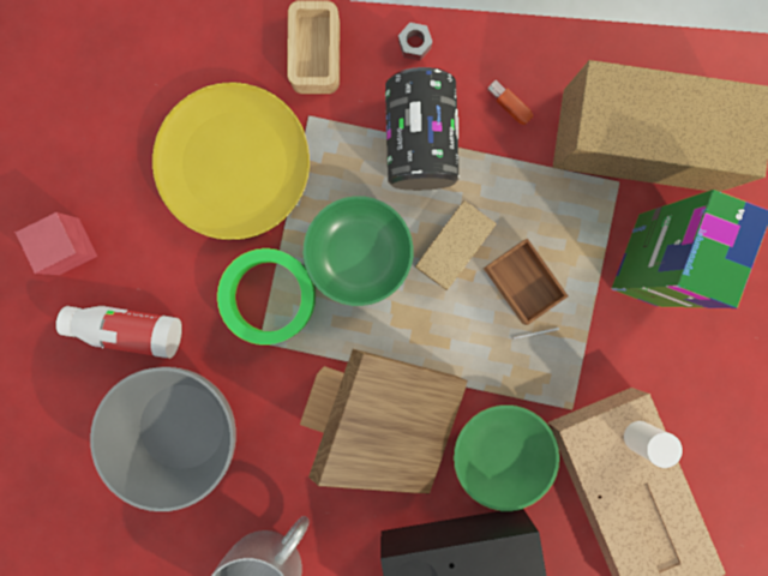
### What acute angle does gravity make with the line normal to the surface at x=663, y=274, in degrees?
90 degrees.

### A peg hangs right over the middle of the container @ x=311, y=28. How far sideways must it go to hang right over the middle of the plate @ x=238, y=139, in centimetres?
15.2 centimetres.

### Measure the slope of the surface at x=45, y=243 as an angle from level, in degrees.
0 degrees.

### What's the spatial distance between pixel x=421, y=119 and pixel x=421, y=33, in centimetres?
12.9 centimetres.

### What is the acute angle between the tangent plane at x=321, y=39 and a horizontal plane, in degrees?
0 degrees.

